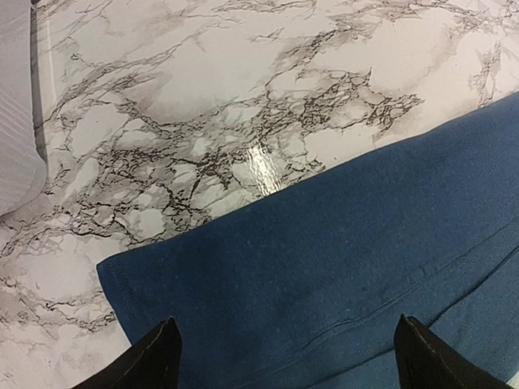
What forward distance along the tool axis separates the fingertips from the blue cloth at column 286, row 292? 8.2 cm
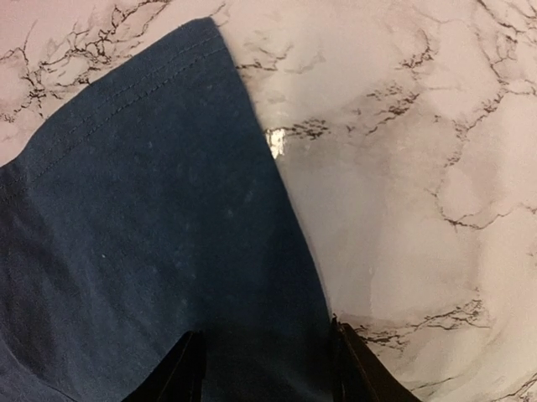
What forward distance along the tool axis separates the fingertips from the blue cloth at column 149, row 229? 2.4 cm
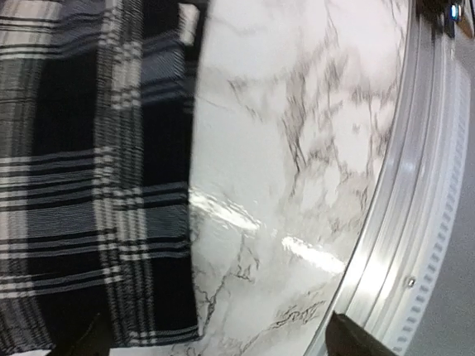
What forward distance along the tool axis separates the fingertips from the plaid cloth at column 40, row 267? 4.7 cm
